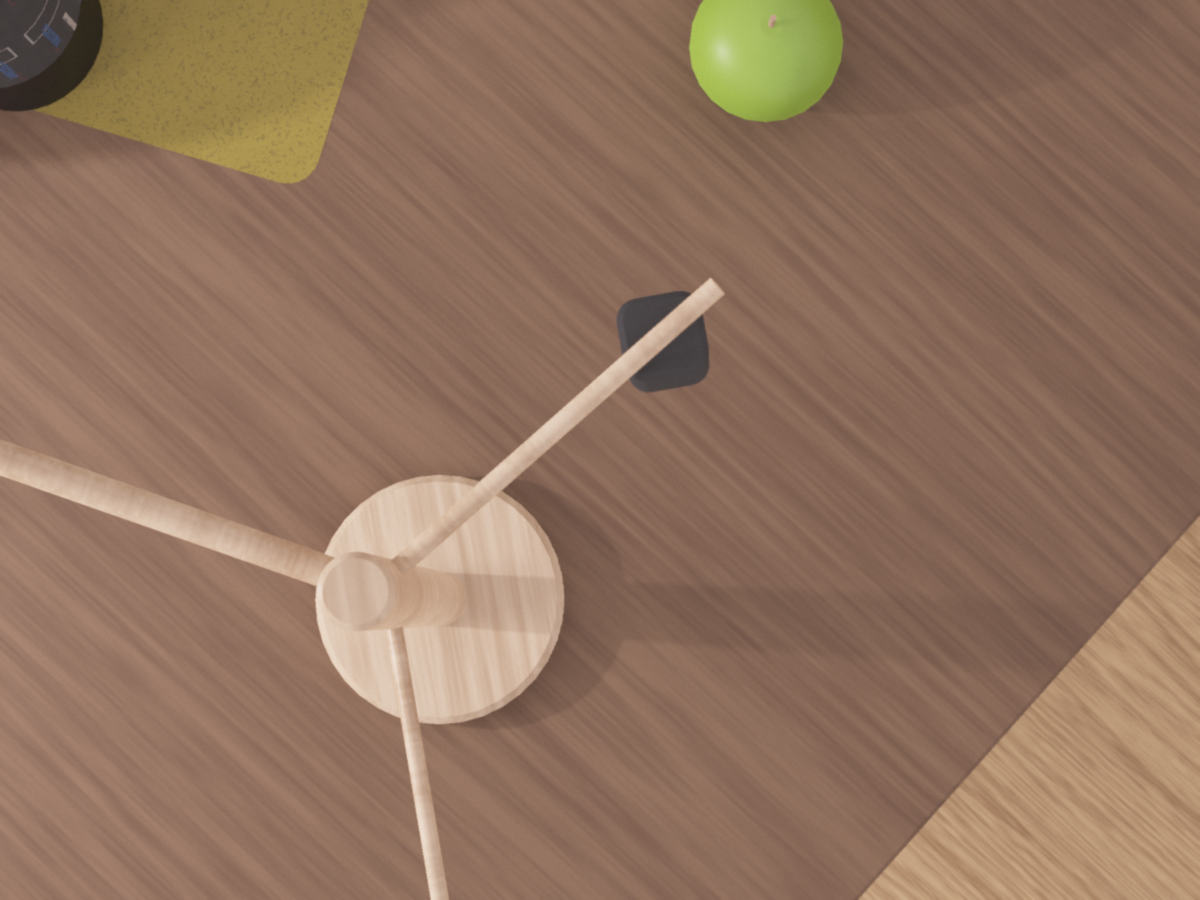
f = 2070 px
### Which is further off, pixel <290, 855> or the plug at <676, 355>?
pixel <290, 855>

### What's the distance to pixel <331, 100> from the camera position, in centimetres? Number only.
91.2

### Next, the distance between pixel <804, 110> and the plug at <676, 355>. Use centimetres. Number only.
30.3

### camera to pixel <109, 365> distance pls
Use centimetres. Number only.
90.3

